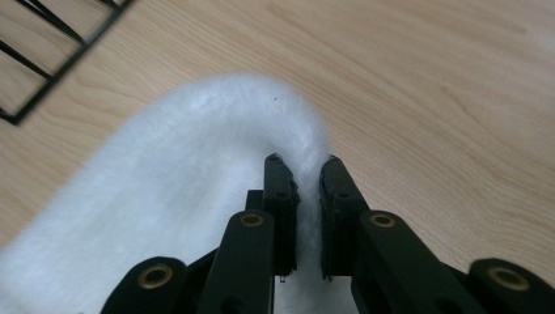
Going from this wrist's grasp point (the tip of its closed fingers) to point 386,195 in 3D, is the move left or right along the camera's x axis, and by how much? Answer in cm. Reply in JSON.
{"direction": "right", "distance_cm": 4.8}

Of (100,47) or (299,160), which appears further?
(100,47)

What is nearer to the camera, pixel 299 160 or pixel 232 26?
pixel 299 160

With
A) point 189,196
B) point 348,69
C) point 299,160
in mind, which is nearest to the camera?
point 299,160

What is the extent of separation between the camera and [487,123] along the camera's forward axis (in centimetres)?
15.2

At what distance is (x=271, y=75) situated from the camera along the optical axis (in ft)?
0.554

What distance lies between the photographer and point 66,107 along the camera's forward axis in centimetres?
17.3

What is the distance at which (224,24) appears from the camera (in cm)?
18.0

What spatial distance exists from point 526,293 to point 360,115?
0.119 meters

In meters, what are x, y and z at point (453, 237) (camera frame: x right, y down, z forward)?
(0.087, 0.040, 0.139)

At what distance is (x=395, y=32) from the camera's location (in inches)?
6.68

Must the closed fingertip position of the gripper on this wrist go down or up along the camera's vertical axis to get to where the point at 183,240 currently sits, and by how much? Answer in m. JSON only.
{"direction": "down", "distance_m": 0.033}

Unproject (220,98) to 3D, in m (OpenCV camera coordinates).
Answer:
(-0.030, -0.030, 0.149)

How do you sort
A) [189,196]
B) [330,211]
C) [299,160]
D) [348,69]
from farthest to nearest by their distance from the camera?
1. [348,69]
2. [189,196]
3. [299,160]
4. [330,211]

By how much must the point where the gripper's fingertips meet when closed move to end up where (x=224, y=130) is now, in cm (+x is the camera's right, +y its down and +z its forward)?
(-3.6, -2.0, 3.5)

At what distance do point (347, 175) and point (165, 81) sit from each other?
0.132 meters

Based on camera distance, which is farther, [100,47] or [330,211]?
[100,47]

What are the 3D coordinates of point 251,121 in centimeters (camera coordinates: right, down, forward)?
(-1.2, -1.8, 14.1)

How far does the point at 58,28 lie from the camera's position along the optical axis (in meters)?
0.187

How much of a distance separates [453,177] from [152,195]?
0.154 meters

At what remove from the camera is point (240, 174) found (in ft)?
0.470

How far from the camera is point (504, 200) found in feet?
0.465

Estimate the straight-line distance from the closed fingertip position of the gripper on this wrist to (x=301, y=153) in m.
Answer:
0.008

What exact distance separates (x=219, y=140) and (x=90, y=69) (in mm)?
104

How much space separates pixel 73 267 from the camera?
12.9 centimetres

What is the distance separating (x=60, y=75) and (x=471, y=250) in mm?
254

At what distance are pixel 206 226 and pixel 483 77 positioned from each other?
0.559ft
